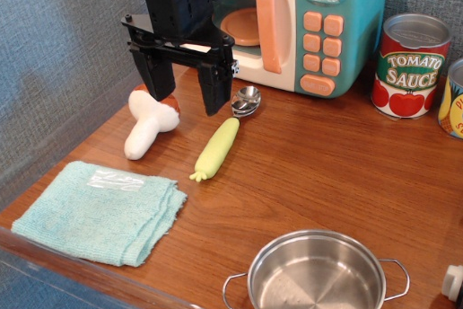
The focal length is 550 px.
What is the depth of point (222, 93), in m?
0.450
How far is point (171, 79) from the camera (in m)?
0.478
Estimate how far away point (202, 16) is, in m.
0.422
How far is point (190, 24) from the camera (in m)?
0.412
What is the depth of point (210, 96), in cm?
43.3
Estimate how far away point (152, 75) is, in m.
0.453
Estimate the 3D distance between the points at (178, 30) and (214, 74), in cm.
4.0
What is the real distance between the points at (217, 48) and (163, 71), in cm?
7.0
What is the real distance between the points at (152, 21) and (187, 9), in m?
0.029
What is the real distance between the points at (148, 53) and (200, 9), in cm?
5.8
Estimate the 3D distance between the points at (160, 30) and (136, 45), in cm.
3.5
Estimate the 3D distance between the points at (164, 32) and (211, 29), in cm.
3.5
